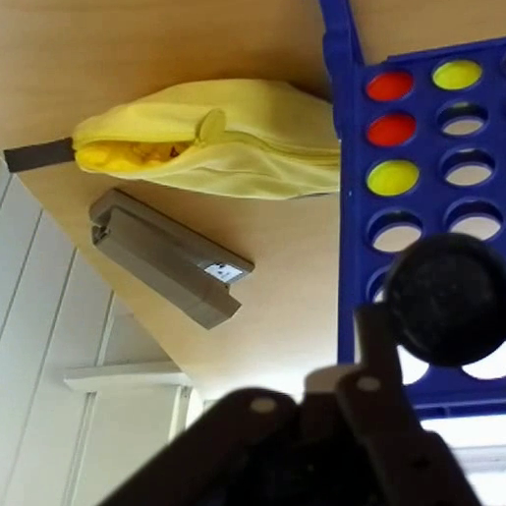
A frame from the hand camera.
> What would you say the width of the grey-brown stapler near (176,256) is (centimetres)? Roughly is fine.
6 centimetres
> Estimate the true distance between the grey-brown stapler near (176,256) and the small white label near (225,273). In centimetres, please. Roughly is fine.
5 centimetres
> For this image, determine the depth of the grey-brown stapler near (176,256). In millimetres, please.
574 millimetres
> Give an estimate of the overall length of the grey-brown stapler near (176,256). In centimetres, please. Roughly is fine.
13 centimetres
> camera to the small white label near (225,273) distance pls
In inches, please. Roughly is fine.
24 inches
